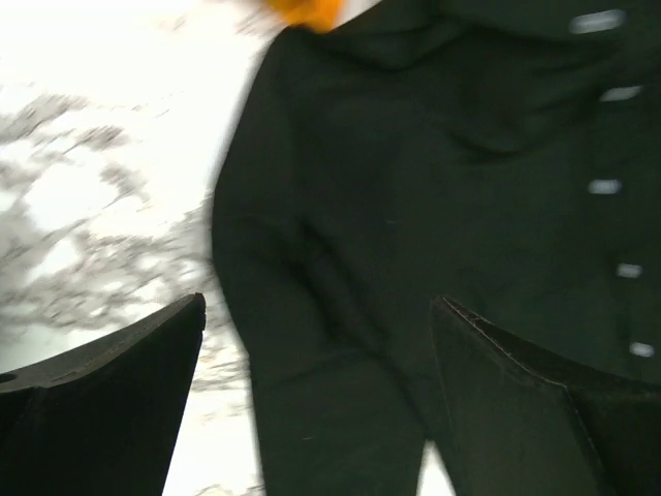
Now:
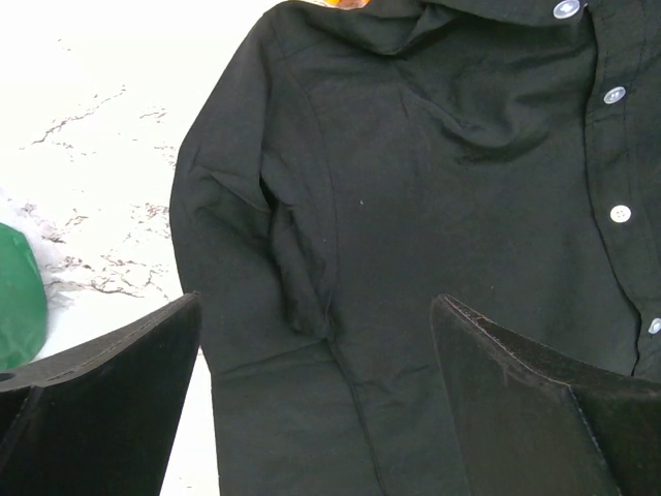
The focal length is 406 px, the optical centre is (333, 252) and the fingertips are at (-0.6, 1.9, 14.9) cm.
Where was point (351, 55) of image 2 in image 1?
[360, 73]
